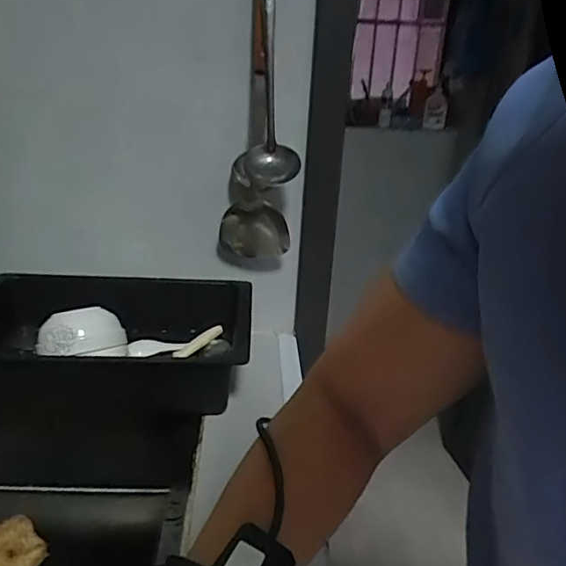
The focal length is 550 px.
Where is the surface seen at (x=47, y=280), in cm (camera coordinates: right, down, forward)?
(-33.9, -0.3, 78.0)

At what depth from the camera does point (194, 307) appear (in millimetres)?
786

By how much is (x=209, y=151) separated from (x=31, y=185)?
0.37 m

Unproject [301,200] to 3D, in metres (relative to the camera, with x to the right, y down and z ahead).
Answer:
(0.026, -0.114, 0.775)

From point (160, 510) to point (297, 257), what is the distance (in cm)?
40.7

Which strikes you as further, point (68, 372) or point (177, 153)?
point (177, 153)

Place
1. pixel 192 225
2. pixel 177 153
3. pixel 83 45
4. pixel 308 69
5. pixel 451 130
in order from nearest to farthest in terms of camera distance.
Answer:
1. pixel 83 45
2. pixel 308 69
3. pixel 177 153
4. pixel 192 225
5. pixel 451 130

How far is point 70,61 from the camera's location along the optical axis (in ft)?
2.00

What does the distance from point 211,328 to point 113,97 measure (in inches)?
13.59

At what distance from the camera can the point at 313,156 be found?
765mm

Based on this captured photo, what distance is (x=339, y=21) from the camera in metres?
0.73

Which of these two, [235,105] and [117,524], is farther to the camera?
[235,105]

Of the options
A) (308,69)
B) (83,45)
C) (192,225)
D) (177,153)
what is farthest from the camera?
(192,225)

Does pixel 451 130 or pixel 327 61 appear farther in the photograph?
pixel 451 130

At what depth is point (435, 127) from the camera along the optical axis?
2.27m

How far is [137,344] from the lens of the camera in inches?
29.62

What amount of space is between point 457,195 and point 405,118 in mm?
2304

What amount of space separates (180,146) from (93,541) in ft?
2.11

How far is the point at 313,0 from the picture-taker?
717 mm

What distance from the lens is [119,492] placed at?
76.1 cm

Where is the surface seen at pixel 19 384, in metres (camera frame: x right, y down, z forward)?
(-0.274, 0.106, 0.561)

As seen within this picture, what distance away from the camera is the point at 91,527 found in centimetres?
75.2

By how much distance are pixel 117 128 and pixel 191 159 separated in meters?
0.20
